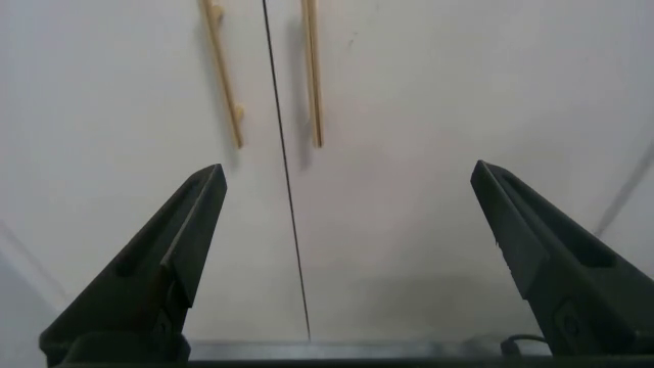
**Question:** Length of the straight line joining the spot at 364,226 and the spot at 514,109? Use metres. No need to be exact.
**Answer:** 0.20 m

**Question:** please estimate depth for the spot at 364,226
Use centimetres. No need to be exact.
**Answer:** 41 cm

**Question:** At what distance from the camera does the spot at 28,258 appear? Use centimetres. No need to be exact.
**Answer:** 43 cm

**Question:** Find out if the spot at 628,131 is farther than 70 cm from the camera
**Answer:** no

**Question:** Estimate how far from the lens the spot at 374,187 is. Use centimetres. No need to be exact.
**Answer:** 37 cm

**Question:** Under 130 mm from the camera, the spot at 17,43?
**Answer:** no

